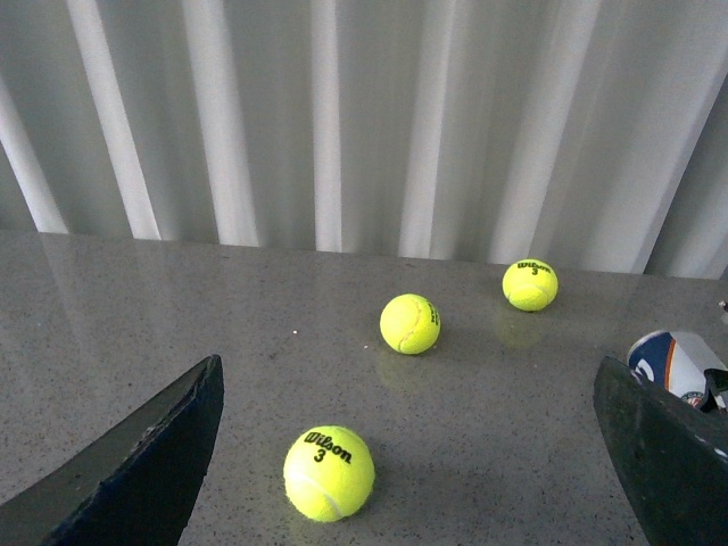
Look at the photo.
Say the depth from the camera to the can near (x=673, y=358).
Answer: 36 centimeters.
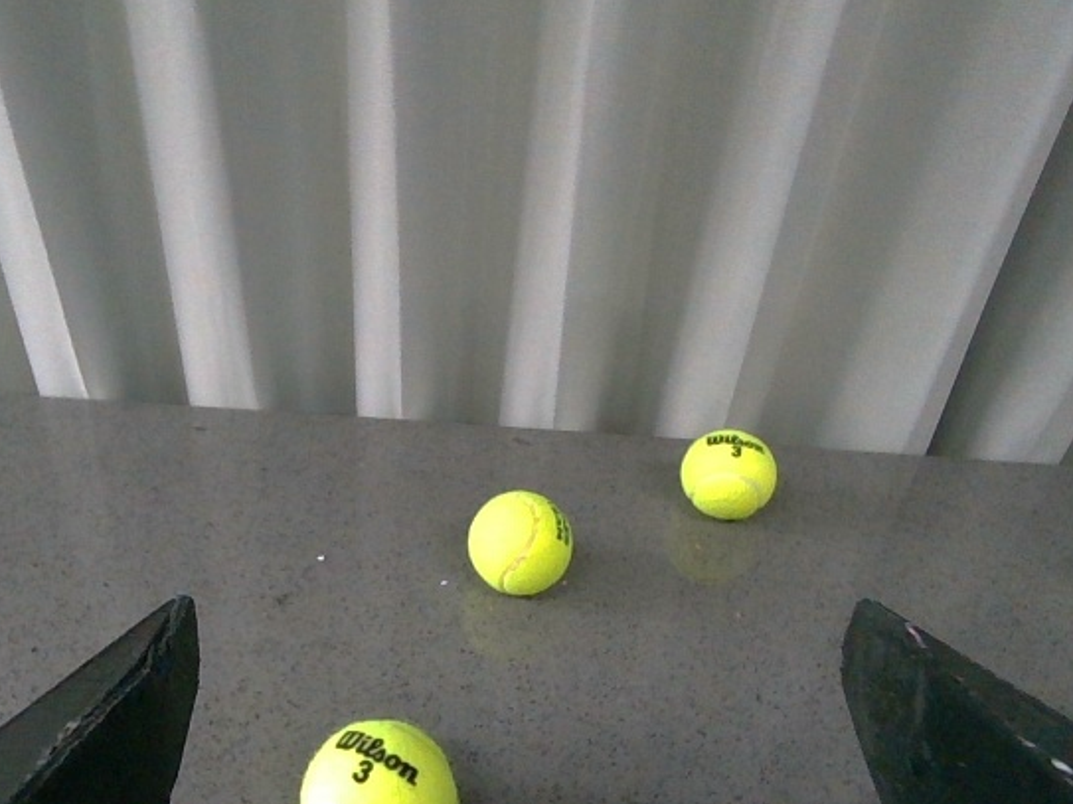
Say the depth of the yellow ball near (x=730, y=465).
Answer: 58 centimeters.
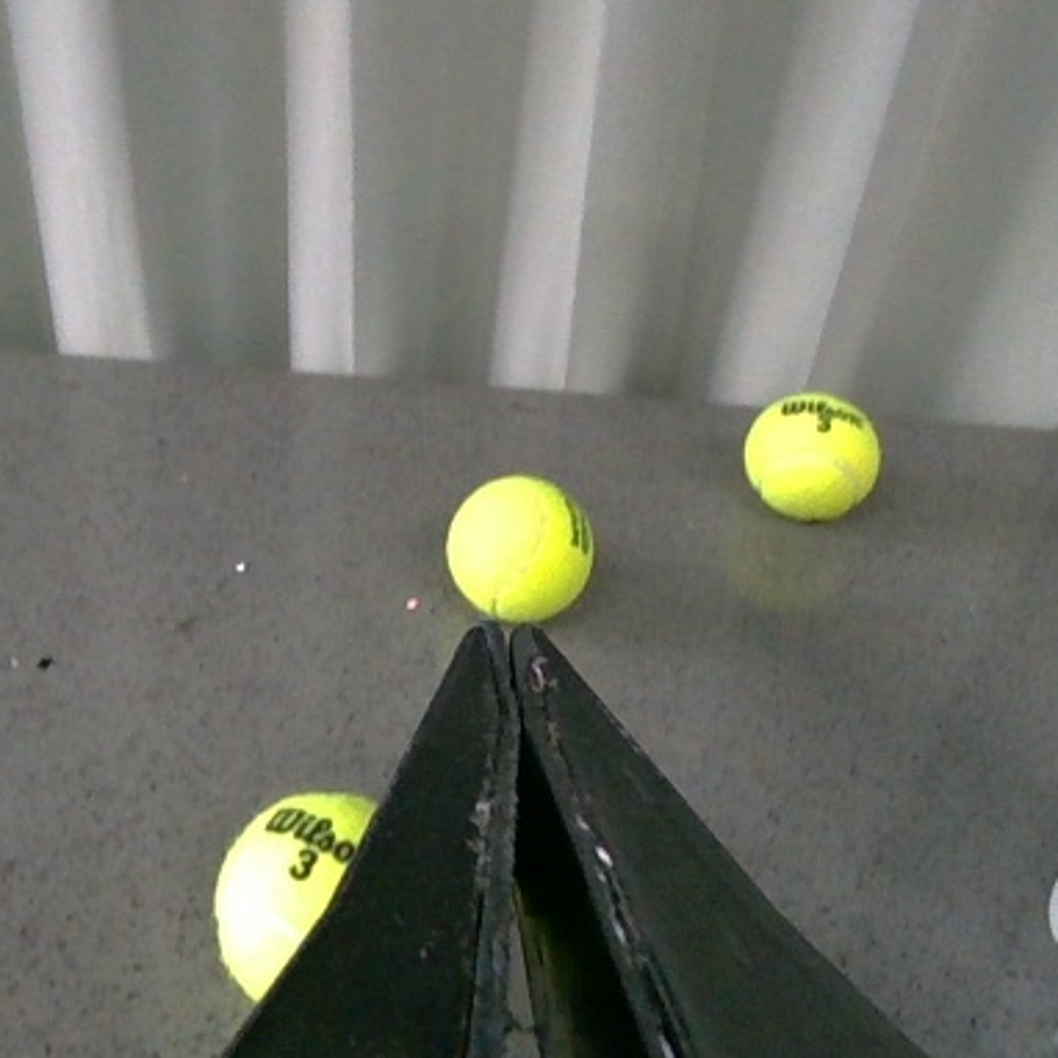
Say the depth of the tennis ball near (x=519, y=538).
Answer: 49 centimeters.
